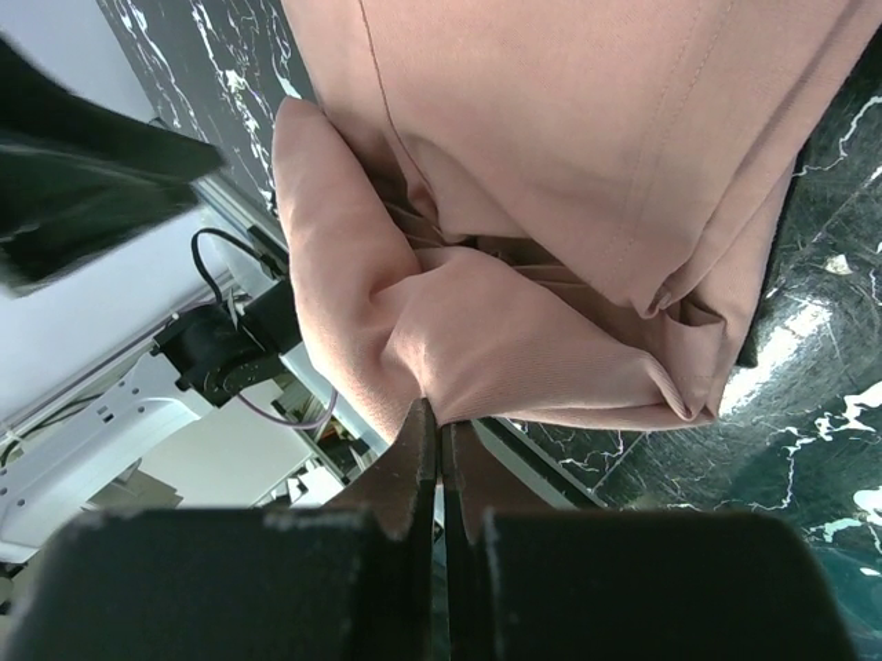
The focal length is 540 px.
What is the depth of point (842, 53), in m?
0.109
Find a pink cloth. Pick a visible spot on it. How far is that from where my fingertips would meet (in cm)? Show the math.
Where the fingertips would meet: at (440, 406), depth ≈ 14.9 cm
Pink cloth: at (531, 192), depth ≈ 19.1 cm
Forward = object depth - fingertip depth = 19.1 - 14.9 = 4.2 cm
Right of the fingertips ≈ 3.2 cm
Down from the fingertips ≈ -7.0 cm
Distance = sqrt(forward^2 + right^2 + down^2) = sqrt(4.2^2 + 3.2^2 + (-7.0)^2) = 8.8 cm
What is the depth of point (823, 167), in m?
0.134
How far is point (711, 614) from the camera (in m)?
0.030
